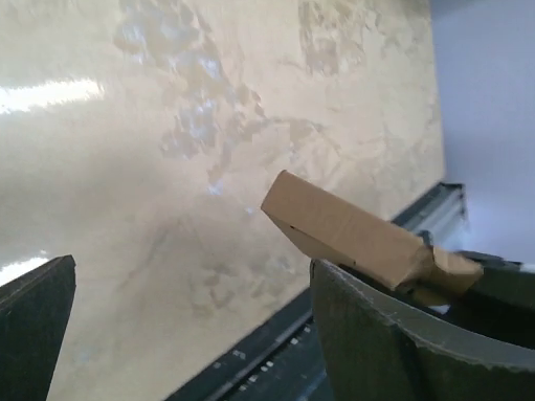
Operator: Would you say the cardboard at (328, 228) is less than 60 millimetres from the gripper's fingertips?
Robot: no
